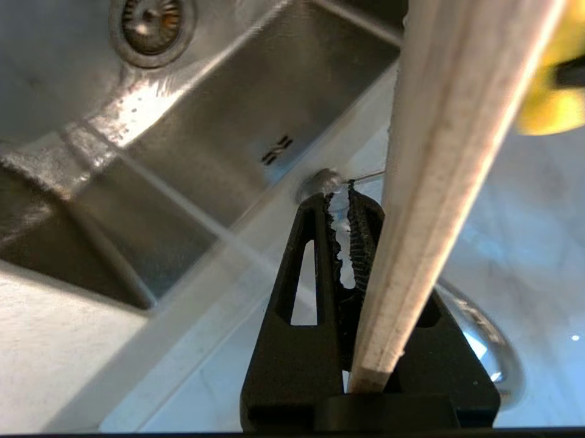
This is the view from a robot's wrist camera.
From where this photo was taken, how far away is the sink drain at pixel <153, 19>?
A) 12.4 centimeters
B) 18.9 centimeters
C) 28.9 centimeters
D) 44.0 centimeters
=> D
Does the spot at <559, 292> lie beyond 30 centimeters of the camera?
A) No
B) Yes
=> B
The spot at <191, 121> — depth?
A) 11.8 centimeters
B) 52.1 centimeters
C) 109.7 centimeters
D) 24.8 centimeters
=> B
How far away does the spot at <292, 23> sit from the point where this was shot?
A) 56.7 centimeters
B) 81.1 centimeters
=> A
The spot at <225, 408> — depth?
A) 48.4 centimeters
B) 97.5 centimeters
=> A
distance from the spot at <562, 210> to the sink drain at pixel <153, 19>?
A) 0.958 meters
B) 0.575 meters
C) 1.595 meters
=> B
